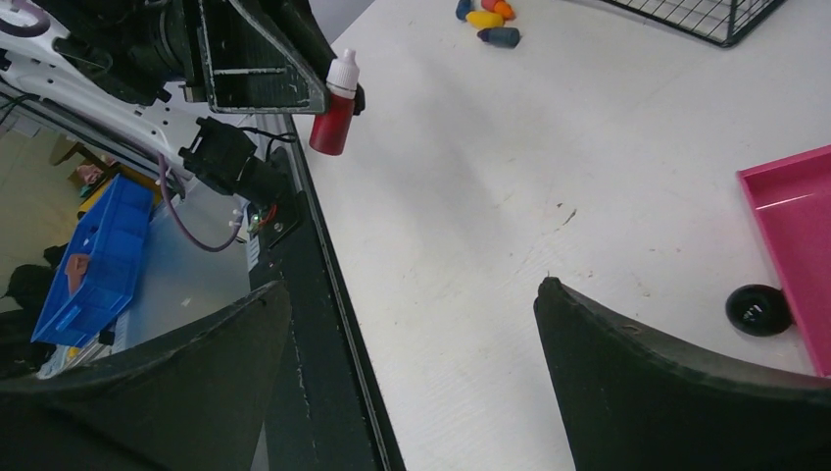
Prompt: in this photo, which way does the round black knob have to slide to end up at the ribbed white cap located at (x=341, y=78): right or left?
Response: left

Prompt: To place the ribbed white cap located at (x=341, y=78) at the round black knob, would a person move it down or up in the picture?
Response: down

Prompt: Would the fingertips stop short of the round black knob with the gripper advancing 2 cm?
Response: Yep

